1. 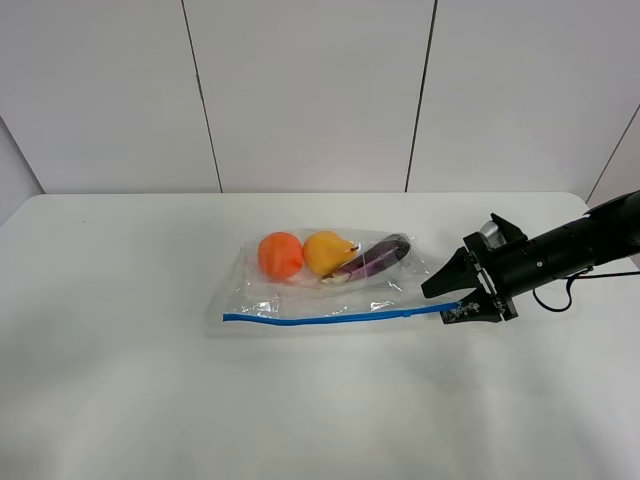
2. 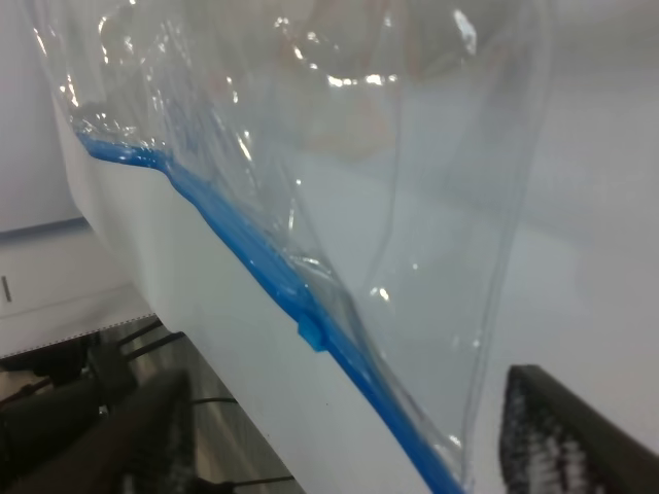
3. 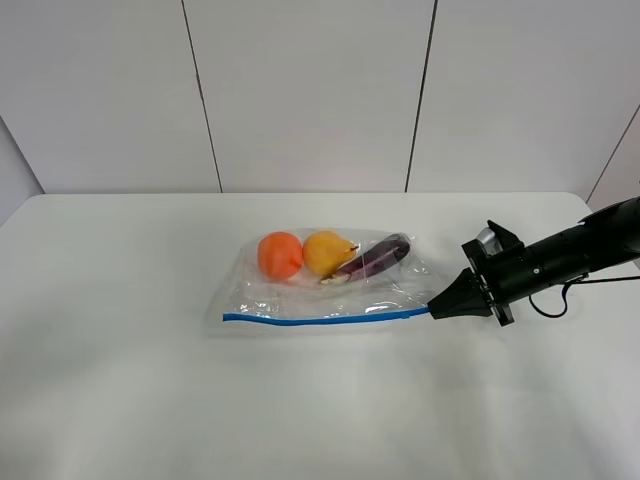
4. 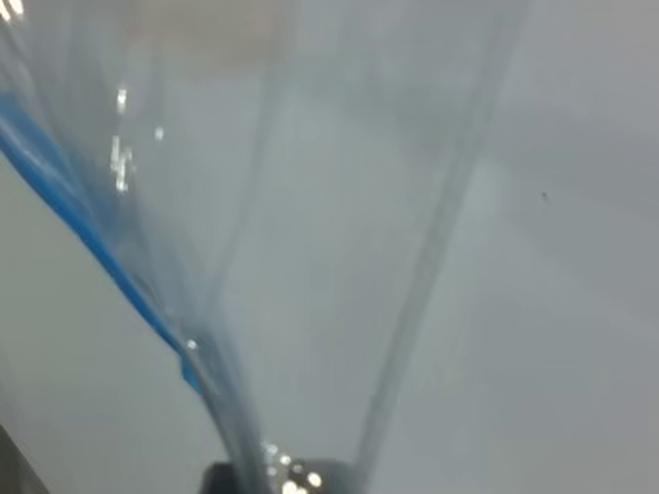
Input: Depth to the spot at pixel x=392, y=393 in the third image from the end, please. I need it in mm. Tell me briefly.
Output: Depth: 264 mm.
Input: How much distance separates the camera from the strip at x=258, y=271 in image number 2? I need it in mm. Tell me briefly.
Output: Looks like 343 mm.
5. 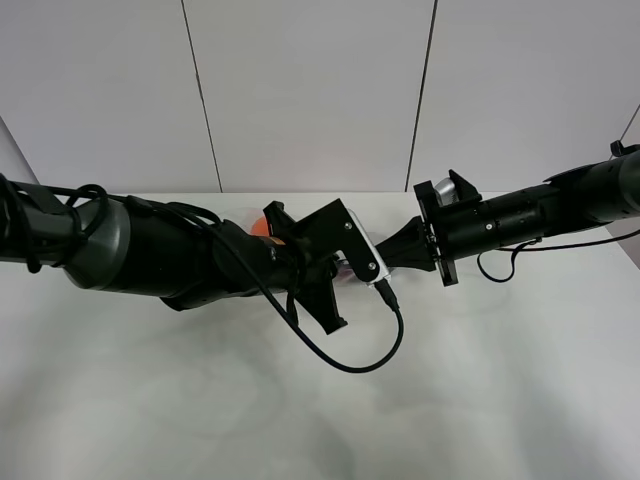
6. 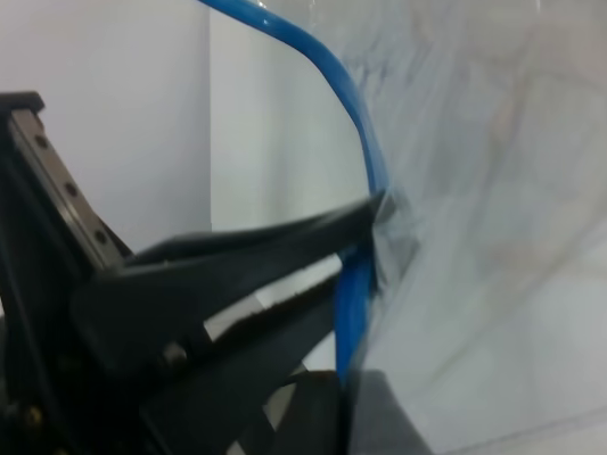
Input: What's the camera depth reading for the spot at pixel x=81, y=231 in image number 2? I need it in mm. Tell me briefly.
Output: Looks like 1222 mm.
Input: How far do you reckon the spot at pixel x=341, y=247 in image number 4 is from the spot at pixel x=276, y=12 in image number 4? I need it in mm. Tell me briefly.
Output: 48 mm
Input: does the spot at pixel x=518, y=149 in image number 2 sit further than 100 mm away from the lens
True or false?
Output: true
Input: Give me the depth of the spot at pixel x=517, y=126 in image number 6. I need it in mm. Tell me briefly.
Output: Somewhere near 298 mm.
